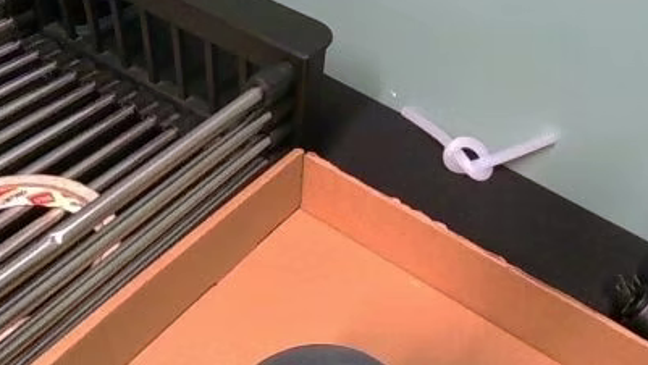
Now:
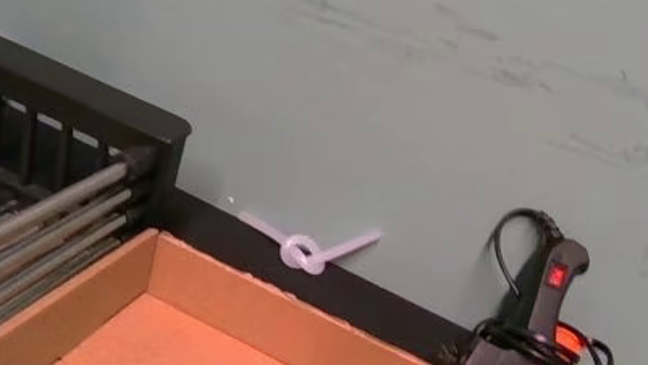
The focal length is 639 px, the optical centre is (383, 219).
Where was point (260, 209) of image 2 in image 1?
[424, 105]
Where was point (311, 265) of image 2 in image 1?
[476, 171]
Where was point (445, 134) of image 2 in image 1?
[638, 20]
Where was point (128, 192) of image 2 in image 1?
[269, 115]
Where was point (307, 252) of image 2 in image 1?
[473, 156]
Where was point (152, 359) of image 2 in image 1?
[302, 285]
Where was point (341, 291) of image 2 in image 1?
[510, 201]
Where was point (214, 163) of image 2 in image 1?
[372, 53]
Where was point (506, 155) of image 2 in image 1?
out of view
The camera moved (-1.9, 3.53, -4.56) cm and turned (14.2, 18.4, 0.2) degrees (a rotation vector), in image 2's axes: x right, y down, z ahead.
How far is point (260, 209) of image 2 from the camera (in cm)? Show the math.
In image 1: (424, 105)
Lens distortion: small
Without the rotation = (424, 105) rotated by (-14.2, -18.4, -0.2) degrees = (215, 265)
Parallax in y = 265 - 209 = 56 px
Pixels from centre = 265 - 219 = 46 px
Depth = (focal length * move down - pixels from centre * move ahead) / parallax = (639 * 3.53 - 46 * (-4.56)) / 56 = (2255.67 - (-209.76)) / 56 = 2465.43 / 56 = 44.0 cm
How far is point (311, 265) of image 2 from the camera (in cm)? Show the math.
In image 1: (476, 171)
Lens distortion: small
Without the rotation = (476, 171) rotated by (-14.2, -18.4, -0.2) degrees = (268, 332)
Parallax in y = 332 - 265 = 67 px
Pixels from centre = 332 - 219 = 113 px
Depth = (focal length * move down - pixels from centre * move ahead) / parallax = (639 * 3.53 - 113 * (-4.56)) / 67 = (2255.67 - (-515.28)) / 67 = 2770.95 / 67 = 41.4 cm
